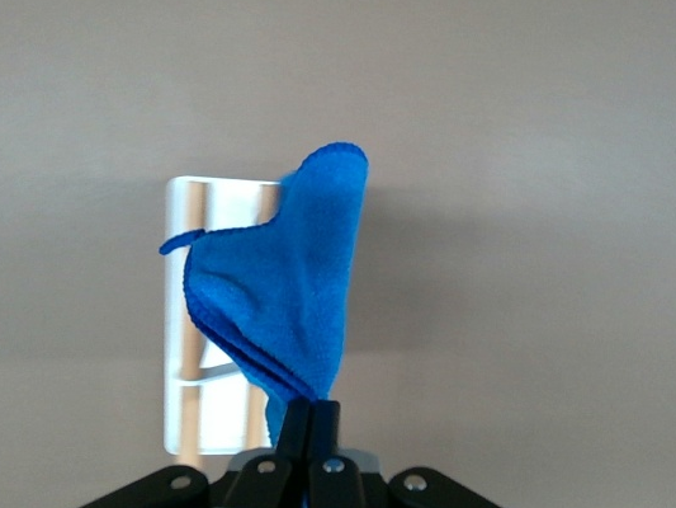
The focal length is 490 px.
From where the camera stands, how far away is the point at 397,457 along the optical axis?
46.3 cm

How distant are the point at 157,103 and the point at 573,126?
0.365 m

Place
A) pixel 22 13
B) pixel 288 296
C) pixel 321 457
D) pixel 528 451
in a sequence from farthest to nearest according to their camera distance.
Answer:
1. pixel 528 451
2. pixel 22 13
3. pixel 288 296
4. pixel 321 457

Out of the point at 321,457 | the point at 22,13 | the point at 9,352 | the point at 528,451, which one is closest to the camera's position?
the point at 321,457

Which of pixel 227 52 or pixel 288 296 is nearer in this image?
pixel 288 296

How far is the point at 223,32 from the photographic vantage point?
0.393 metres

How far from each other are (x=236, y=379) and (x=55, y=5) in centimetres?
31.0

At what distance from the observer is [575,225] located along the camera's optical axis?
0.463m

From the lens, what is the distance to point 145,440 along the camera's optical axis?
42.3 centimetres

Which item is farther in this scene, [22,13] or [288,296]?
[22,13]

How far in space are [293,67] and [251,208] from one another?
0.141 m

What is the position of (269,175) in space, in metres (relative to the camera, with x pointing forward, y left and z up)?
(0.413, 0.057, 0.065)

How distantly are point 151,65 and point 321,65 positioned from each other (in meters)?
0.135

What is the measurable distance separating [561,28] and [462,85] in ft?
0.348

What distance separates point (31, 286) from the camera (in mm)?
393

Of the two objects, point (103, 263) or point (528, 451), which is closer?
point (103, 263)

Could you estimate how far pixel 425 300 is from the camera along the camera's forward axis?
0.449 m

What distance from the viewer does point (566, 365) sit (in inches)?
18.91

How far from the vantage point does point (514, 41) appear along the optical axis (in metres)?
0.432

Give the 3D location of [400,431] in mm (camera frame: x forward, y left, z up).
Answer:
(460, -59, -167)

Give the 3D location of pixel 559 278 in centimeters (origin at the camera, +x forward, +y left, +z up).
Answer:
(46.8, -21.3, -2.4)

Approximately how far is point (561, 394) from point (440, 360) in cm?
13.6

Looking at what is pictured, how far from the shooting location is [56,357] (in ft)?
1.323
